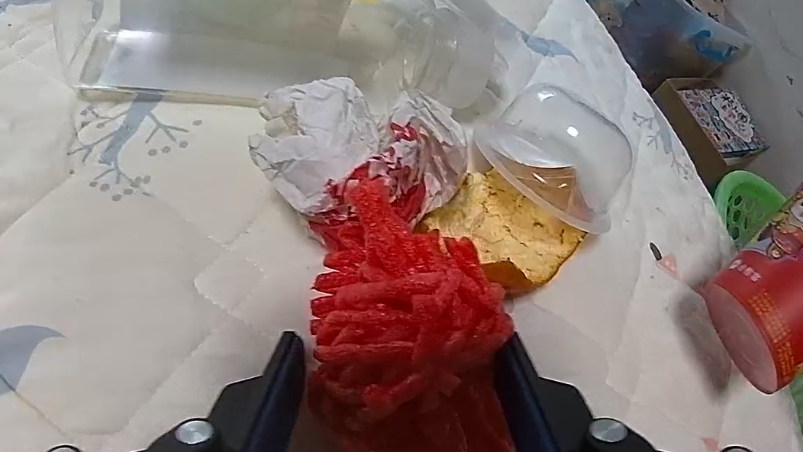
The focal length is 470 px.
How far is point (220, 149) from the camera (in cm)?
15.8
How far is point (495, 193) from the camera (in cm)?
17.3
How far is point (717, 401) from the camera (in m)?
0.173
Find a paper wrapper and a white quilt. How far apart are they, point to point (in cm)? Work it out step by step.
Paper wrapper: pixel (323, 137), depth ~ 11.9 cm
White quilt: pixel (17, 269), depth ~ 11.3 cm
Difference in the image plane ~ 10.7 cm
Depth difference = 11.9 - 11.3 = 0.6 cm
Straight-line distance = sqrt(difference in the image plane**2 + depth difference**2) = sqrt(10.7**2 + 0.6**2) = 10.7 cm
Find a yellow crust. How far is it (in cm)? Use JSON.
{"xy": [522, 244], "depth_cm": 16.8}
